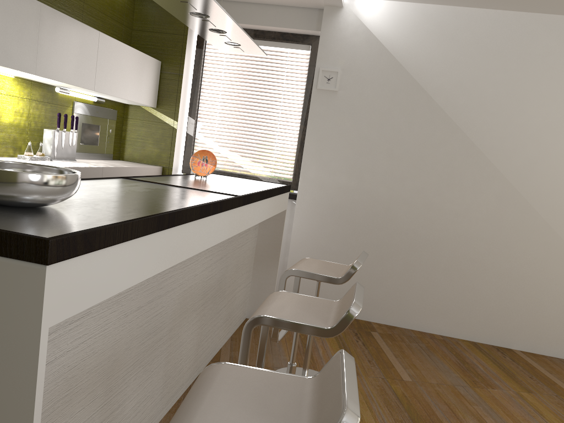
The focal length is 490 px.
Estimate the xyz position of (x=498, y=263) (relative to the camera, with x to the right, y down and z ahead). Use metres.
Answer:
(1.83, 0.44, 4.12)

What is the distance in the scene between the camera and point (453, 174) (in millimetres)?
4125

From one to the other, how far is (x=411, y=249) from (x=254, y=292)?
4.62ft

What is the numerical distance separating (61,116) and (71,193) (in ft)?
9.18

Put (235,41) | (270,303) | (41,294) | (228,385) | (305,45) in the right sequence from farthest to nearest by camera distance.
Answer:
(305,45) > (235,41) > (270,303) > (228,385) > (41,294)

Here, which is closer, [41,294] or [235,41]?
[41,294]

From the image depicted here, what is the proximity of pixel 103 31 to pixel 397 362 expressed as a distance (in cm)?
360

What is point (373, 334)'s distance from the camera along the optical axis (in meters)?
4.06

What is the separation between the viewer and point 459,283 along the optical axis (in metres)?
4.20

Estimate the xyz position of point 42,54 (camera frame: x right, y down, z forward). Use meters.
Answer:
(-1.48, -0.97, 3.01)

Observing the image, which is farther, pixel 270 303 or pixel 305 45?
pixel 305 45

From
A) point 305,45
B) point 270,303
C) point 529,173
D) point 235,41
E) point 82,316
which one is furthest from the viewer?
point 305,45

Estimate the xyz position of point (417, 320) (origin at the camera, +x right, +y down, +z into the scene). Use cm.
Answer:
(119, 96, 429)

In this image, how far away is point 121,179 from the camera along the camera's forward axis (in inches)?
97.1

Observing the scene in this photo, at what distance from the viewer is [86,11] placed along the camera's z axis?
3.92 metres

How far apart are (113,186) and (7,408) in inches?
47.1

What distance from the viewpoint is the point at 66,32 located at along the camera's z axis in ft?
10.5

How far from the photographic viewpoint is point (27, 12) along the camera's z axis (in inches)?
112

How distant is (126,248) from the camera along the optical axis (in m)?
1.32

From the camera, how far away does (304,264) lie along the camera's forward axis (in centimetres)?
291

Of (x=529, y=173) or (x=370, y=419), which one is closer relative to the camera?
(x=370, y=419)

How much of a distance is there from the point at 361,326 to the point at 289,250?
0.91 m

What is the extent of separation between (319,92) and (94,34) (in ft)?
6.07
